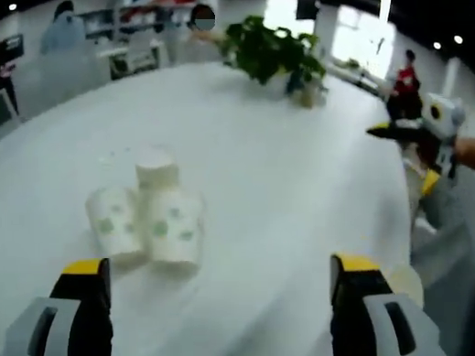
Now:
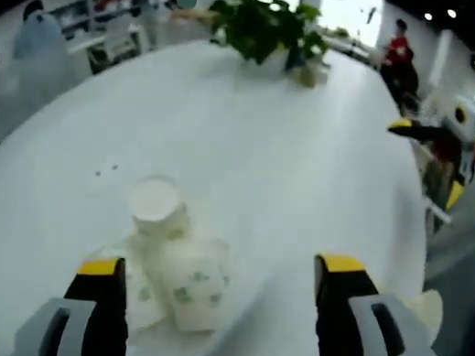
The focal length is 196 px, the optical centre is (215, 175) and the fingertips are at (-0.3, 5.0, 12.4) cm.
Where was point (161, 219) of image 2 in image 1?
[158, 170]
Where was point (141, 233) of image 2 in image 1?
[142, 188]
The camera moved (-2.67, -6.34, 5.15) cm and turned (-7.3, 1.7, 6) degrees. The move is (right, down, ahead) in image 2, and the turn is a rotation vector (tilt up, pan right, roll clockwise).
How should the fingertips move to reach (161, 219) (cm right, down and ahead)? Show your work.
Match in image 1: (158, 170)
Lens distortion: small
Corrected for the turn = (158, 170) rotated by (7.3, -1.7, -6) degrees = (150, 151)
Parallax in y = 151 - 219 = -68 px
Pixels from centre = 151 - 175 = -24 px
Depth = (focal length * move down - pixels from centre * move ahead) / parallax = (196 * (-6.34) - (-24) * 5.15) / (-68) = (-1242.64 - (-123.6)) / (-68) = -1119.04 / (-68) = 16.5 cm
Right of the camera: about -4.8 cm
Down from the camera: about 3.9 cm
Offset = (right, down, depth) - fingertips = (-4.8, 3.9, 16.5) - (-0.3, 5.0, 12.4) = (-4.5, -1.1, 4.1) cm
Between the fingers? no
